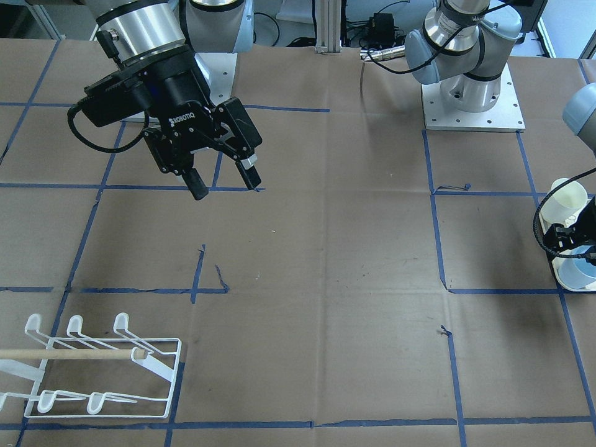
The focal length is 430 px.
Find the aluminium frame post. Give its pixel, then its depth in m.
(328, 12), 1.090 m
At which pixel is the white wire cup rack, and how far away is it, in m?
(113, 388), 0.744 m
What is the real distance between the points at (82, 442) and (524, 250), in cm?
88.2
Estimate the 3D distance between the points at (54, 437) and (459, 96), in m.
1.078
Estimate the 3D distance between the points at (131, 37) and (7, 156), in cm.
78.8
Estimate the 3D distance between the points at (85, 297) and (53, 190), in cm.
28.0
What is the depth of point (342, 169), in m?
1.002
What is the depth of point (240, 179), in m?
0.979
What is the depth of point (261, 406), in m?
0.742
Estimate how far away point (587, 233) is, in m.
0.724
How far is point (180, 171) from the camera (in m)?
0.544
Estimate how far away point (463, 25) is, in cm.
82.7
